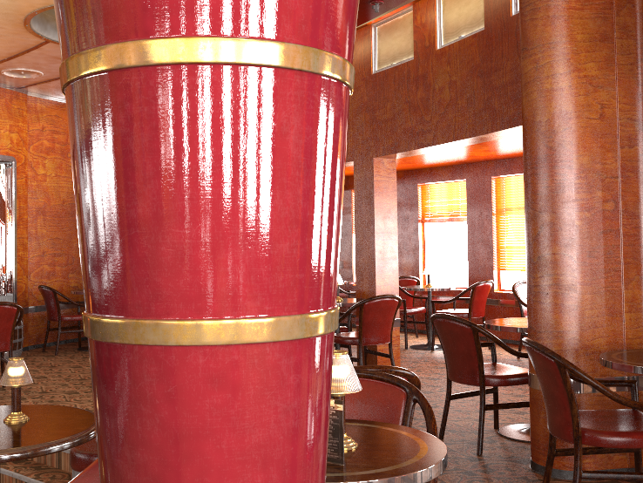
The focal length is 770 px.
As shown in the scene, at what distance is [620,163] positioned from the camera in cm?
419

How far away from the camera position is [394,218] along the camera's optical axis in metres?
7.39

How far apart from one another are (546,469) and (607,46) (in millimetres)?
2222

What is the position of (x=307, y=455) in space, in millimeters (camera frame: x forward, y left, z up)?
(689, 12, -189)

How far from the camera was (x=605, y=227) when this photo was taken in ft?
13.7

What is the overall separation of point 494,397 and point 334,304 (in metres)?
4.75

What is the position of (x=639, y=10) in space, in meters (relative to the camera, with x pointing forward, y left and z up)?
(4.22, -1.71, 1.25)

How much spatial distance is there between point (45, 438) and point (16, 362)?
16.8 inches

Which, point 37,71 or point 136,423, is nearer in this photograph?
point 136,423

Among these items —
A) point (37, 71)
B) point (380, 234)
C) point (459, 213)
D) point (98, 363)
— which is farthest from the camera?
point (459, 213)

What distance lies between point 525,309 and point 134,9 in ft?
26.7

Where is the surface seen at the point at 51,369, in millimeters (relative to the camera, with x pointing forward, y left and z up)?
(7913, 2786, -1318)

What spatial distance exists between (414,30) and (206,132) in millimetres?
6378

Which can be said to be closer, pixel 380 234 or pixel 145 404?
pixel 145 404

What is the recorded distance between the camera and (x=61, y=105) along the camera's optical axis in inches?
391

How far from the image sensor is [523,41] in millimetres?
4314

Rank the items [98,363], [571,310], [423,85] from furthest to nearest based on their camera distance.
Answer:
[423,85] > [571,310] > [98,363]

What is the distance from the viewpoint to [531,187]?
14.0 ft

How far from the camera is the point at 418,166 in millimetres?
10333

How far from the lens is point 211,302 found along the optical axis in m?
0.63

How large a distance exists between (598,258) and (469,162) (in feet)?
19.2

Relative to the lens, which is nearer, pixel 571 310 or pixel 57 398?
pixel 571 310

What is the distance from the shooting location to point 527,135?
4.29 meters
